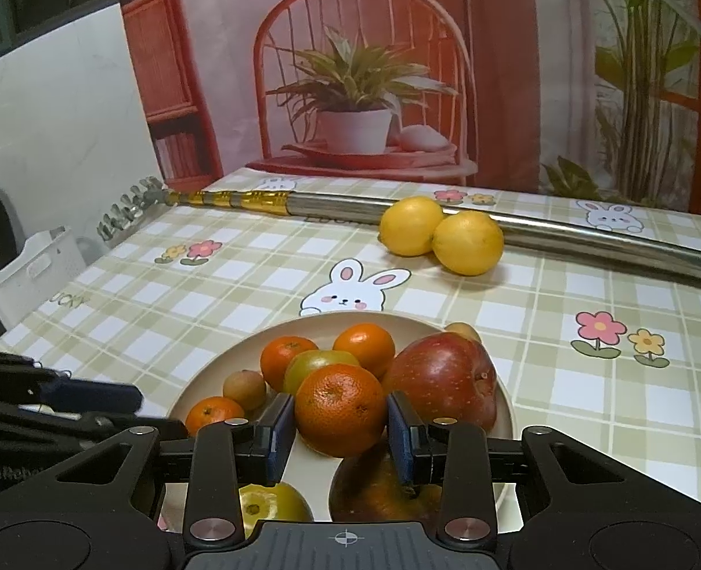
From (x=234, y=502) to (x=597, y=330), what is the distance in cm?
30.1

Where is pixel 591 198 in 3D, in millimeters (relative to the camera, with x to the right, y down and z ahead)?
(413, -151, 655)

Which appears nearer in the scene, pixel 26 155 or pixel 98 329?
pixel 98 329

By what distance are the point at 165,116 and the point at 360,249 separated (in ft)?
2.31

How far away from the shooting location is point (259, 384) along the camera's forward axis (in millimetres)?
259

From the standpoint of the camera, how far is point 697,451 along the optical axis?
18.2 centimetres

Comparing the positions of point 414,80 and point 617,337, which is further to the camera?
point 414,80

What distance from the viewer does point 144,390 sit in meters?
0.30

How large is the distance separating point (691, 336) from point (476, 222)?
203 millimetres

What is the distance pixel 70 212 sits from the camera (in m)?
1.29

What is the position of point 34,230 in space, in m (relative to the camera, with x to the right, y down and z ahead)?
(-1.149, -0.212, 1.271)

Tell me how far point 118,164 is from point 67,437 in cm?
139.8

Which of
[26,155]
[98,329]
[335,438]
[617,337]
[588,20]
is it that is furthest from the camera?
[26,155]

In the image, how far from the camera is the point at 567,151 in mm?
637

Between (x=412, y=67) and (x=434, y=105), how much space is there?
2.97 inches

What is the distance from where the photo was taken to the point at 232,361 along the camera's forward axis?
0.28 m

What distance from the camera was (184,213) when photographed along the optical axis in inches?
23.37

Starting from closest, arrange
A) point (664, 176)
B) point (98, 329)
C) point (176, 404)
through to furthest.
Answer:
point (176, 404), point (98, 329), point (664, 176)

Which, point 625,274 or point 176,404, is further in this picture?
point 625,274

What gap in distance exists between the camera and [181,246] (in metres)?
0.50

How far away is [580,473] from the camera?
7.4 centimetres

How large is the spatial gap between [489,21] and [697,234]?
1.438 feet

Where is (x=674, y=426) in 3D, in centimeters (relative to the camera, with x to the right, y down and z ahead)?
(20.1, 8.4, 20.2)
